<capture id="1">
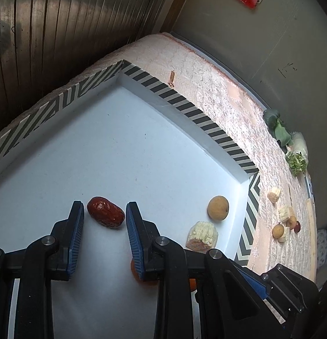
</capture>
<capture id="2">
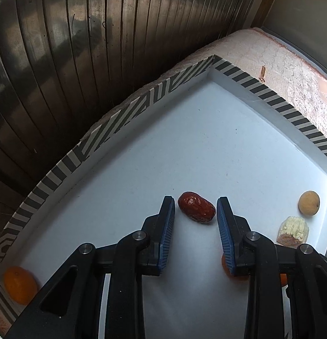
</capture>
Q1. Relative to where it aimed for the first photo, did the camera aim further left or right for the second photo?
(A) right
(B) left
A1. (B)

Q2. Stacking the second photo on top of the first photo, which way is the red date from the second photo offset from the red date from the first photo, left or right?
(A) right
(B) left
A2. (A)

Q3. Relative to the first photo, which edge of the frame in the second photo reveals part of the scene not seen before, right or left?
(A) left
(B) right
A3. (A)

